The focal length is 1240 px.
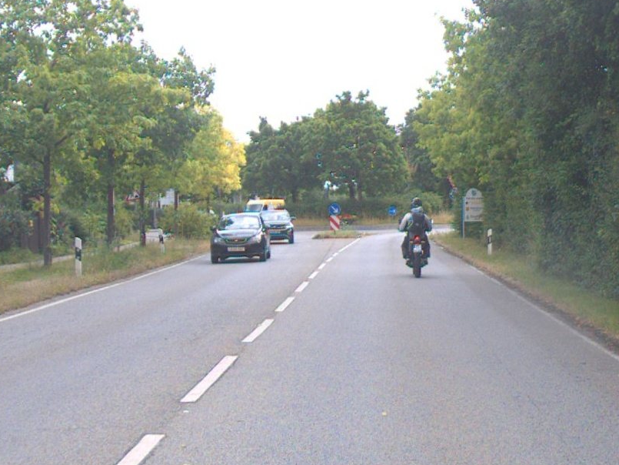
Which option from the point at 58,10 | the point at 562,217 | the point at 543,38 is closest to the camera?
the point at 543,38

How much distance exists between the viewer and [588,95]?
73.4 ft

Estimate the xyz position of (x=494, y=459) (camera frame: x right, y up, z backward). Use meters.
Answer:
(1.14, -1.34, -7.62)

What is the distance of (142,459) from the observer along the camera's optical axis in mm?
7625

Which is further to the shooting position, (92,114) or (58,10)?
(58,10)

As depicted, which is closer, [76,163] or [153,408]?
[153,408]

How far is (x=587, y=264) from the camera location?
2345cm

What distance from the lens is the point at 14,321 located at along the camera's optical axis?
18.9 meters

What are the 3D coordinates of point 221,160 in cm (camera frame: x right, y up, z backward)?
(-422, 330, -5994)

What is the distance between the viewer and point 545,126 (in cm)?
2369

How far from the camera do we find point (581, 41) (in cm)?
1991

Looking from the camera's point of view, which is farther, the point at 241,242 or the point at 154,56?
the point at 154,56

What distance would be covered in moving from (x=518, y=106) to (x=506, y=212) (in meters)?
20.4

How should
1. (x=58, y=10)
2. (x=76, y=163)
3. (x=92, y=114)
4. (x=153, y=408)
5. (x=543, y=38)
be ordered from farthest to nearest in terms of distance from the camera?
(x=76, y=163), (x=58, y=10), (x=92, y=114), (x=543, y=38), (x=153, y=408)

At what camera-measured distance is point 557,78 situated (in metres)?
22.3

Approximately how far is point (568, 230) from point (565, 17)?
23.6ft

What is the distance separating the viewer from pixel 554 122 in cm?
2365

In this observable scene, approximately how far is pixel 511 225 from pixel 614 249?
2348cm

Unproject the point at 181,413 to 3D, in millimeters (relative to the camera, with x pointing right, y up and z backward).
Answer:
(-952, -1282, -9422)

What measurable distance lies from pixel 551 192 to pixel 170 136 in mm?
19895

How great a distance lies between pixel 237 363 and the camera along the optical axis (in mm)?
12260

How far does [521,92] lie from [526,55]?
362 cm

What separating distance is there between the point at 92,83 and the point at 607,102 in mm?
15260
